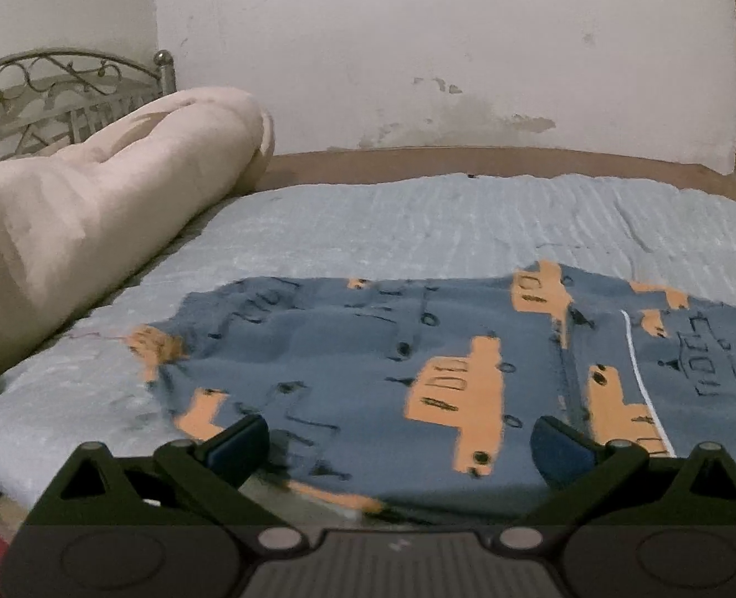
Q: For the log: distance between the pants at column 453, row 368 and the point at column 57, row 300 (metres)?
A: 0.375 metres
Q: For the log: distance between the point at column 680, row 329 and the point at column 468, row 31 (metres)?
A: 1.358 metres
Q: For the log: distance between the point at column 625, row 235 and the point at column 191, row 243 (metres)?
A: 0.535 metres
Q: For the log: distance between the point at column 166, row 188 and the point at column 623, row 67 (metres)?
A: 1.422 metres
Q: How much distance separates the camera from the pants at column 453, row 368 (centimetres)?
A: 20.6 centimetres
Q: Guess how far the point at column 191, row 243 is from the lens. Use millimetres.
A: 520 millimetres
